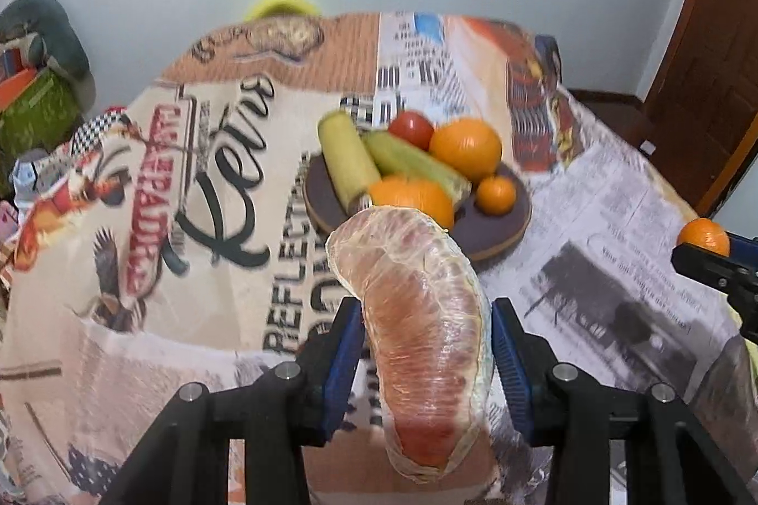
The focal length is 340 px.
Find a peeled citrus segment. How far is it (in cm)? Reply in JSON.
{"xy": [426, 306], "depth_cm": 11.0}
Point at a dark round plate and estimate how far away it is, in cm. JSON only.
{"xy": [481, 236], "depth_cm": 26.0}
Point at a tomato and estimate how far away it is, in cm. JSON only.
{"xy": [410, 126], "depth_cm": 31.3}
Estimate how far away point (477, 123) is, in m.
0.302
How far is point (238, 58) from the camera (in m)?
0.384
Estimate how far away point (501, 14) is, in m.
1.282
